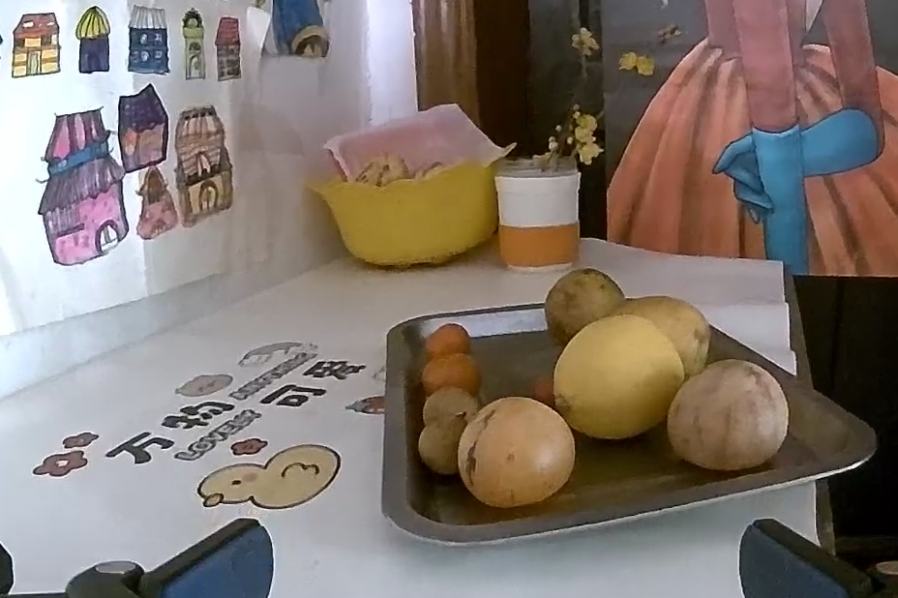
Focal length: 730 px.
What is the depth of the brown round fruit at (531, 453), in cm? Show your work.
Actual span ≈ 4.6 cm
Endpoints: (457, 453), (575, 453)
Apparent span = 575 - 457 = 118 px
Distance = focal length * actual span / apparent span = 730 * 4.6 / 118 = 28.5 cm
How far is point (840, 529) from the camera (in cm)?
112.9
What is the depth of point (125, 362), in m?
0.486
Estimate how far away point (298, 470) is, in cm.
32.5
